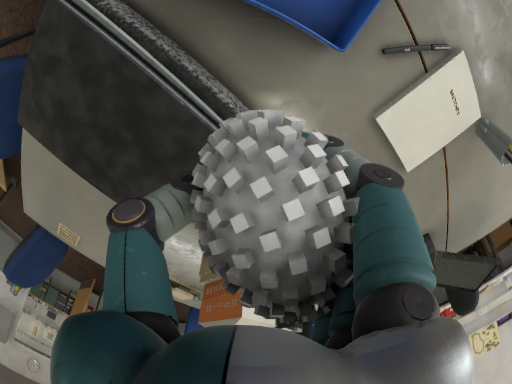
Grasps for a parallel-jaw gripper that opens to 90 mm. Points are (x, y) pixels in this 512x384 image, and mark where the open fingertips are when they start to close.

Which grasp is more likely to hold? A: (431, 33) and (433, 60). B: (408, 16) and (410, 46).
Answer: A

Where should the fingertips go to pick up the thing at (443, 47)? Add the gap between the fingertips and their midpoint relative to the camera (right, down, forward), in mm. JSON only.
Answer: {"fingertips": [[415, 37], [417, 56]], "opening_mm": 32, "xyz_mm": [245, -221, 223]}

